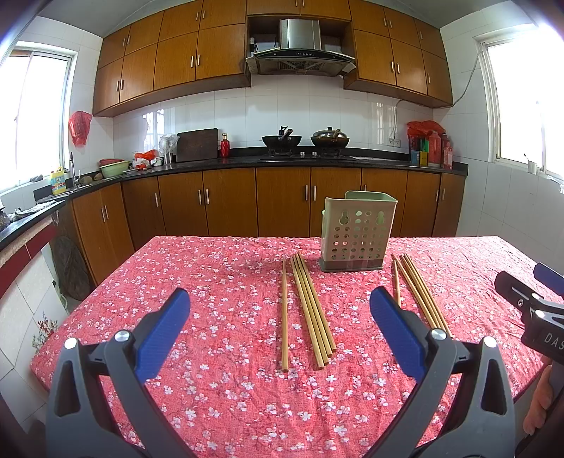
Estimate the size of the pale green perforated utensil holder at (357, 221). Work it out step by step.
Physical size ≈ 15.4 cm
Opposite edges: (355, 271), (360, 191)
Size in pixels = sqrt((360 - 355)^2 + (271 - 191)^2) = 80 px
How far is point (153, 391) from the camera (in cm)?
15.5
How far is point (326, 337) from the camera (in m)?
0.244
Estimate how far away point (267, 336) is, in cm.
25.3
